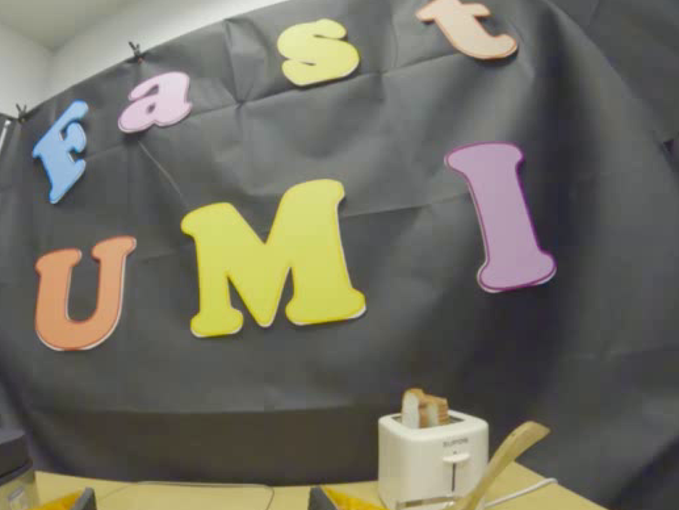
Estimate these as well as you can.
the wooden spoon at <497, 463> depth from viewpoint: 33.8 centimetres
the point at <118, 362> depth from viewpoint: 83.0 centimetres
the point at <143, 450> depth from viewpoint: 77.0 centimetres
